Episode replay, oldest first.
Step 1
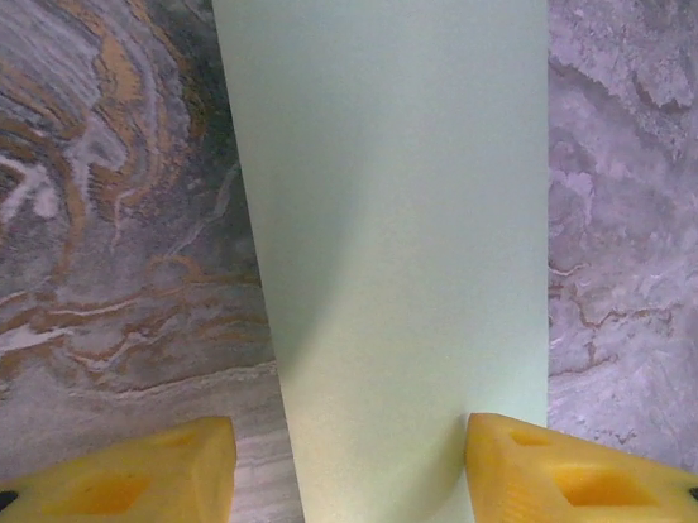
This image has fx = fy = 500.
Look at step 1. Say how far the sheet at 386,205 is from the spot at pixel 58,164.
About 2.0 inches, straight-line.
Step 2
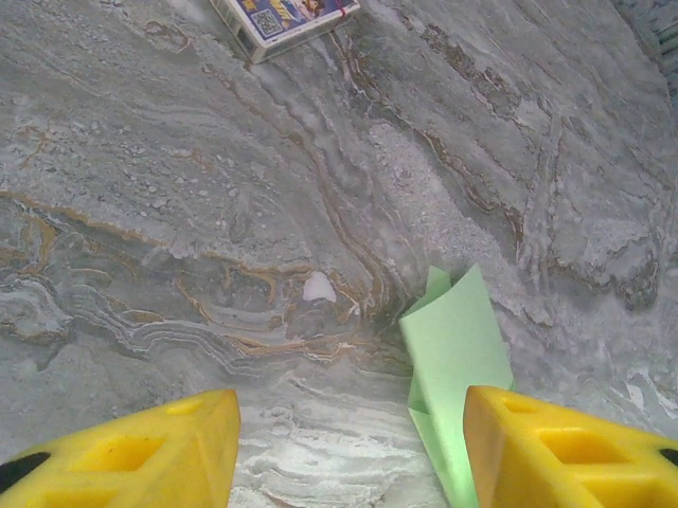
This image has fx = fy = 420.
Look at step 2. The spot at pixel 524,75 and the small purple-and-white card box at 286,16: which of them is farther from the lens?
The spot at pixel 524,75 is more distant.
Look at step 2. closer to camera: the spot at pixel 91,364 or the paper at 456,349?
The spot at pixel 91,364 is nearer the lens.
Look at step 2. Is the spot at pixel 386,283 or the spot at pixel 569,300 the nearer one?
The spot at pixel 386,283 is nearer the lens.
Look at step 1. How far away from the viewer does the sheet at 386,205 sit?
I'd estimate 3.3 inches.
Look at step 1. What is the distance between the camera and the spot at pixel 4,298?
It's roughly 2.9 inches from the lens.
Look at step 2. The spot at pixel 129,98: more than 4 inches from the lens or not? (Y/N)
Y.
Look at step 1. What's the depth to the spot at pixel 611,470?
Depth: 2.7 inches.
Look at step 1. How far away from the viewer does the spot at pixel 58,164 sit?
Roughly 2.9 inches.
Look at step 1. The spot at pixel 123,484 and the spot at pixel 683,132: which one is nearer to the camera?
The spot at pixel 123,484.
